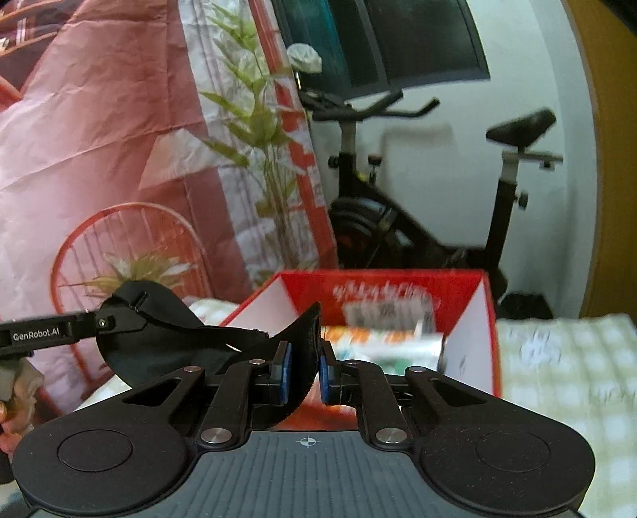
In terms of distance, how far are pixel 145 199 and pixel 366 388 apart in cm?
68.7

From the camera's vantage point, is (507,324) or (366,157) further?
(366,157)

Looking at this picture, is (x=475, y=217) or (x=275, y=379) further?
(x=475, y=217)

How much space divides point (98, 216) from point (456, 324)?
0.700 m

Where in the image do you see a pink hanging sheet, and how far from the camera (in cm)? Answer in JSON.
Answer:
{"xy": [100, 120], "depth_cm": 47.7}

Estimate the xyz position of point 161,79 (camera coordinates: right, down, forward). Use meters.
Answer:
(-0.359, -0.500, 0.557)

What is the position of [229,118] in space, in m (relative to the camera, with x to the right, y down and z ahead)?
(-0.210, -0.452, 0.730)

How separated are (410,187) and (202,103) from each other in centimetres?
91.4

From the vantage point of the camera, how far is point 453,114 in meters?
0.936

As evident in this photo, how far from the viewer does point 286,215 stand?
3.080 ft

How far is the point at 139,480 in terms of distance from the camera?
0.126 feet

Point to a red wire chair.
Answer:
(120,239)

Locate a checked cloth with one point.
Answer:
(557, 359)

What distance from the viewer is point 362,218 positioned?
3.585 feet

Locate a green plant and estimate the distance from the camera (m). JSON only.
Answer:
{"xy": [263, 140], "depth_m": 0.828}

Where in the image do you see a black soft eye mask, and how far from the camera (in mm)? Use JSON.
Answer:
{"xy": [159, 331], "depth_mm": 201}

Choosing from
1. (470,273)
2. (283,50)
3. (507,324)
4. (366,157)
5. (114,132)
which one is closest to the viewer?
(470,273)

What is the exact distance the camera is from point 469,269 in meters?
0.740

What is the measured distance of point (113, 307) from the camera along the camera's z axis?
0.607 ft

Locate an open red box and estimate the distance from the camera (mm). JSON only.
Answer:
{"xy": [382, 279], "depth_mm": 387}

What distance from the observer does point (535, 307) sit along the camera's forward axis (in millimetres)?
936

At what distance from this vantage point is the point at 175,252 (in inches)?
26.92

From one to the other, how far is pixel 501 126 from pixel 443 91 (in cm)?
41.4
